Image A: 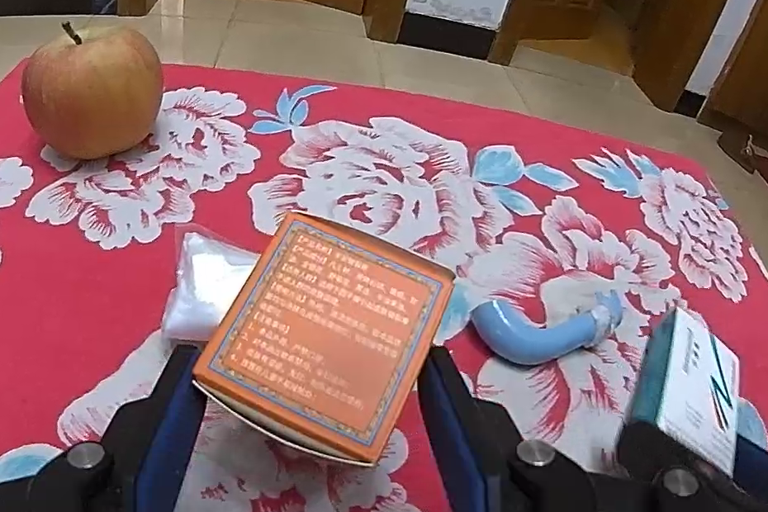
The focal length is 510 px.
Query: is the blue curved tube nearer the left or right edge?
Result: right
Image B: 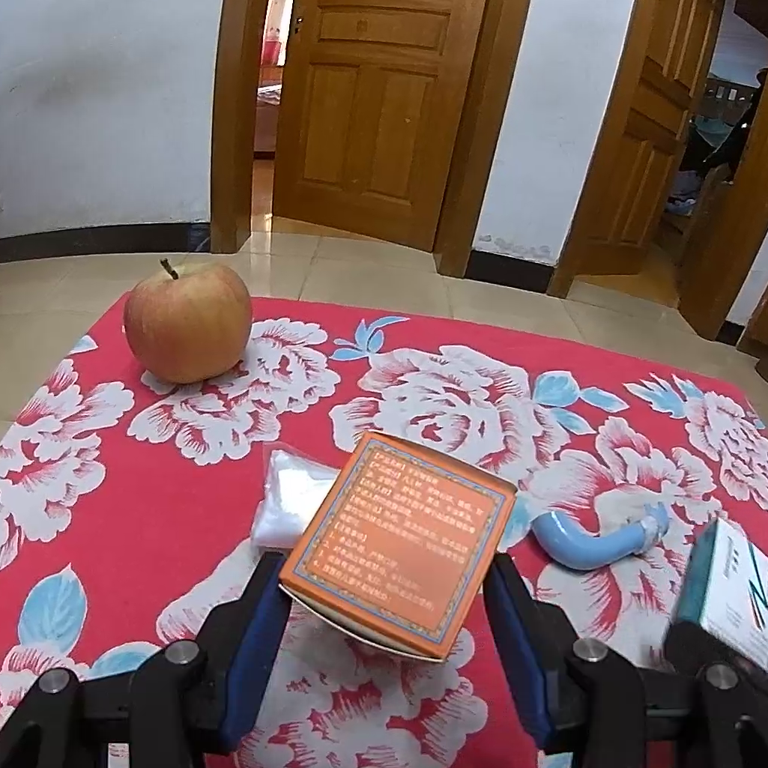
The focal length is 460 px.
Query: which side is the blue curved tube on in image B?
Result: right
